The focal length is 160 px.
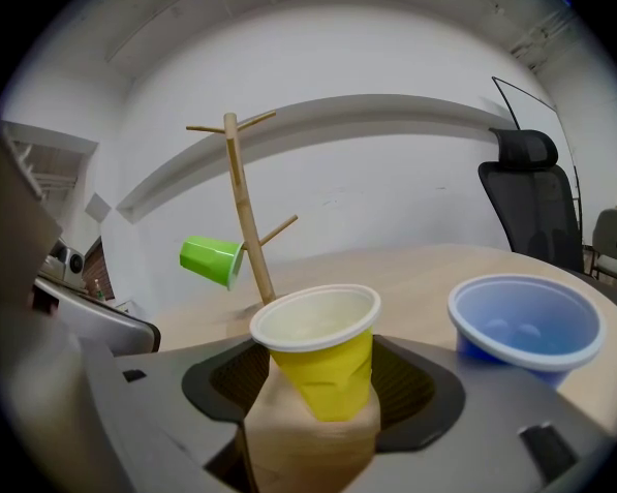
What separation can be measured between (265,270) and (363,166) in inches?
30.21

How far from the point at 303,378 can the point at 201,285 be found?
110.0cm

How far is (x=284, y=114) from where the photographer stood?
651 millimetres

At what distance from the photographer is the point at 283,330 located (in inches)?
4.08

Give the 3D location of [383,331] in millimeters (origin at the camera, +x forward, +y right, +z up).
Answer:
(147, 82, -93)

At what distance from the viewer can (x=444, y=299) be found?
159mm

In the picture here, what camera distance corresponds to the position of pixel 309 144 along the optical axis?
29.79 inches

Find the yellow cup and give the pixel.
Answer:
[318,343]

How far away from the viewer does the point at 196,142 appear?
2.163 feet

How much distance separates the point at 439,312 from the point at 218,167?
1.11m

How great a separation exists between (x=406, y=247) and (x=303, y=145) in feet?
2.35

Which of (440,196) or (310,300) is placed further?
(440,196)

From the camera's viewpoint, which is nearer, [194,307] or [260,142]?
[194,307]

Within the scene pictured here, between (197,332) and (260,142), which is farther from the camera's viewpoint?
(260,142)

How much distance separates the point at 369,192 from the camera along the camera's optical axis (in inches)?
29.52

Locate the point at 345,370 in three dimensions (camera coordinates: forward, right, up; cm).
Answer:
(7.7, 2.2, -7.5)

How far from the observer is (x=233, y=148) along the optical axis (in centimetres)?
19.9

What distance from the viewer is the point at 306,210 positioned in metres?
0.79
